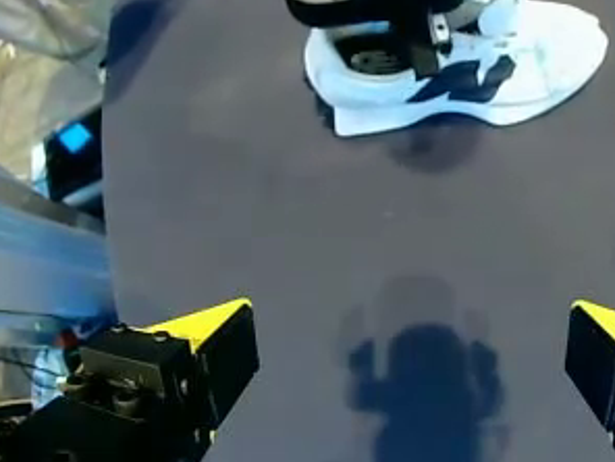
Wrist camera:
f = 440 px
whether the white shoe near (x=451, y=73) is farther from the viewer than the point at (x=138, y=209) No
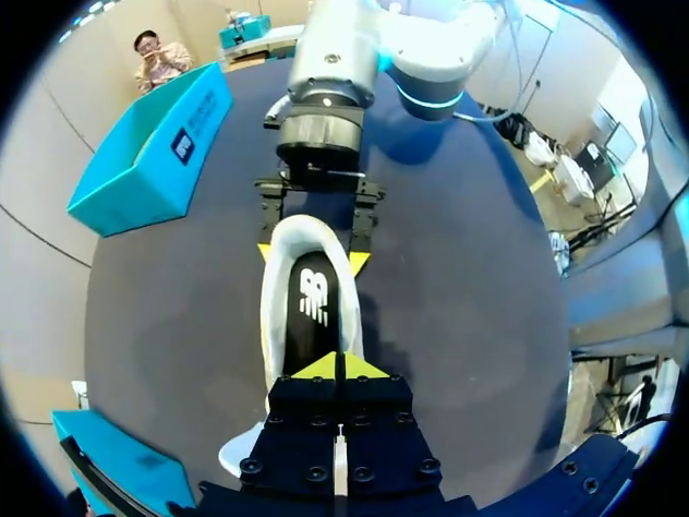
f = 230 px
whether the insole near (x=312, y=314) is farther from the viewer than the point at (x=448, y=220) No
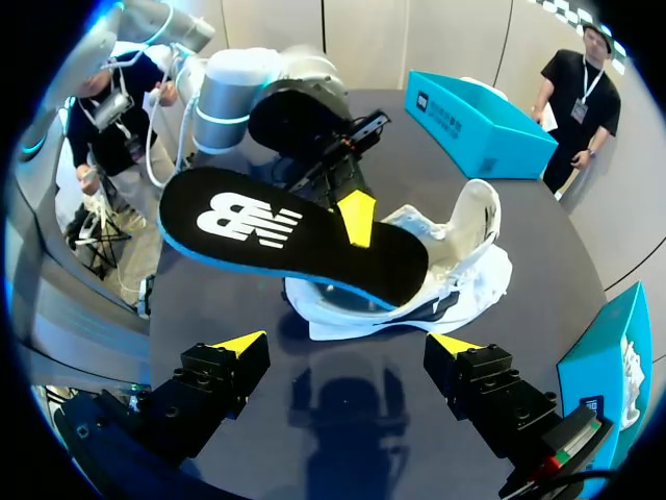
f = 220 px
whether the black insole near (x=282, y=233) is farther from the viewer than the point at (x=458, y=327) No
